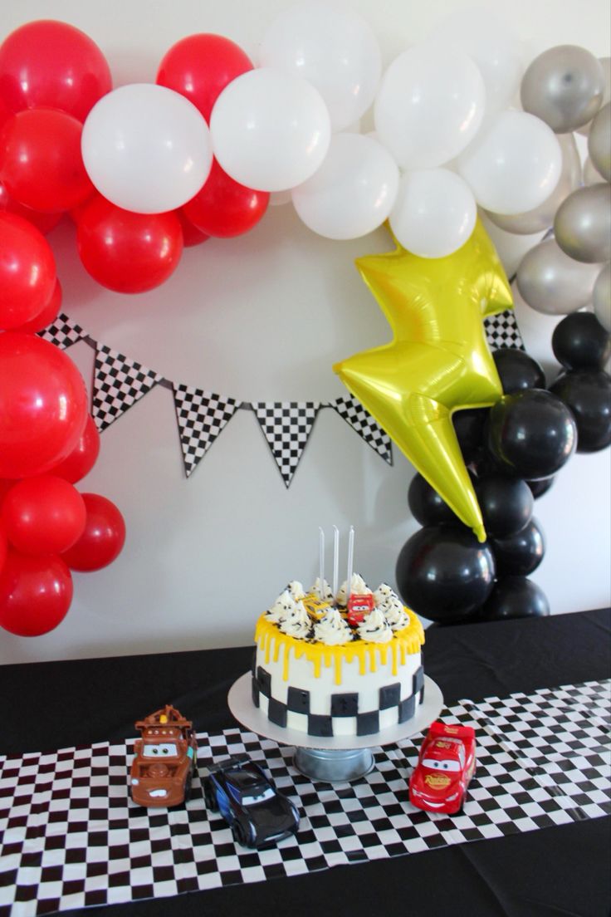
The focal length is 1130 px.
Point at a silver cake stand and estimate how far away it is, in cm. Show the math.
Position in the image: (334, 747)
Edges: (238, 722), (436, 718)
Span in pixels = √((436 - 238)² + (722 - 718)²) = 198 px
Actual span ≈ 30.6 cm
Depth = focal length × actual span / span in pixels = 1130 × 30.6 / 198 = 174.6 cm
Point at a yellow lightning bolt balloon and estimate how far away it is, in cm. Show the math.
Position in the image: (432, 359)
Edges: (435, 259), (479, 540)
Span in pixels = √((479 - 435)² + (540 - 259)²) = 284 px
Actual span ≈ 57.5 cm
Depth = focal length × actual span / span in pixels = 1130 × 57.5 / 284 = 228.8 cm
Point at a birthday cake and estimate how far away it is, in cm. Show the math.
Position in the image: (338, 660)
Edges: (254, 660), (421, 659)
Span in pixels = √((421 - 254)² + (660 - 659)²) = 167 px
Actual span ≈ 25.5 cm
Depth = focal length × actual span / span in pixels = 1130 × 25.5 / 167 = 172.5 cm
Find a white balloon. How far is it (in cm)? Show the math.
Position in the image: (147, 148)
Edges: (96, 103), (196, 193)
Span in pixels = √((196 - 96)² + (193 - 103)²) = 135 px
Actual span ≈ 21.8 cm
Depth = focal length × actual span / span in pixels = 1130 × 21.8 / 135 = 182.5 cm
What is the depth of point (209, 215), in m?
2.010
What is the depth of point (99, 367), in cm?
231.0
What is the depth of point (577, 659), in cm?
220.1
